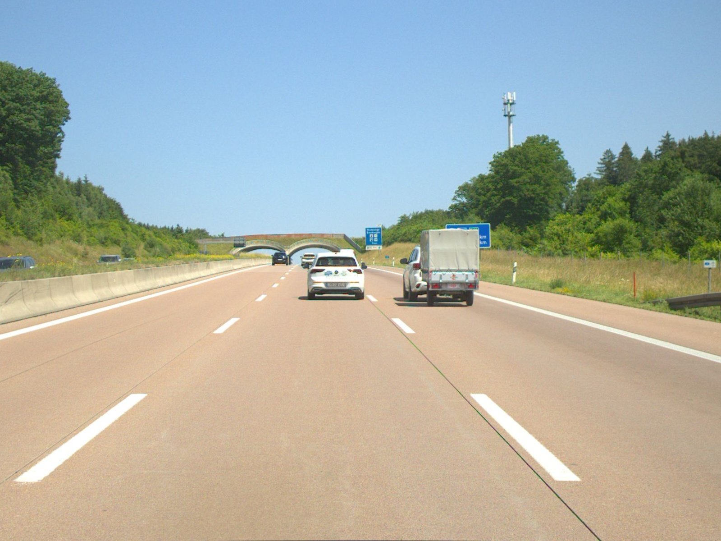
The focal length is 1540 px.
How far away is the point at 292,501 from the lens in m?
9.23

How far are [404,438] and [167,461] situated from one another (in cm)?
216

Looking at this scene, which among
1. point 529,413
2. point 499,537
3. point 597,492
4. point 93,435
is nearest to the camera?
point 499,537

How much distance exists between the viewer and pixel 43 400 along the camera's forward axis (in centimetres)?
1500

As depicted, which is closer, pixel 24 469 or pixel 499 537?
pixel 499 537

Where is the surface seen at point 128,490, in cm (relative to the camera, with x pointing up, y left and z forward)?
(-135, 144, 957)

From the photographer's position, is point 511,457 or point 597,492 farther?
point 511,457

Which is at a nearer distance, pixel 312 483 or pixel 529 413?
pixel 312 483

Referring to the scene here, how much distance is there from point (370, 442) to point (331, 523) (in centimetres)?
347

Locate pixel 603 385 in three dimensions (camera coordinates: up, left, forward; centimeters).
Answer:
(-126, -268, 1704)

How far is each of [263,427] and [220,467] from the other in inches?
90.2

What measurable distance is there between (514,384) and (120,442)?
6.30m

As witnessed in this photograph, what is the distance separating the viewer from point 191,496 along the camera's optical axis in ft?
30.6

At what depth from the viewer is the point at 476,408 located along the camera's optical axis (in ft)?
47.8

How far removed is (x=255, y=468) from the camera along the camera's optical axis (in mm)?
10554

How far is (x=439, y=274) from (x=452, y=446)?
30.3m

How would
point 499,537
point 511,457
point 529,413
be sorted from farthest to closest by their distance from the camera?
point 529,413, point 511,457, point 499,537

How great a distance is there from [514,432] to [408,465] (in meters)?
2.22

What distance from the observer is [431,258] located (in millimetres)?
44198

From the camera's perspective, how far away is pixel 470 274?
40015mm

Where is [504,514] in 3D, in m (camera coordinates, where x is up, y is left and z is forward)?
(-1.38, -0.82, 8.82)

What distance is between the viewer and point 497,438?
40.1ft

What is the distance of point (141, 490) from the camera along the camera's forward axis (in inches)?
376
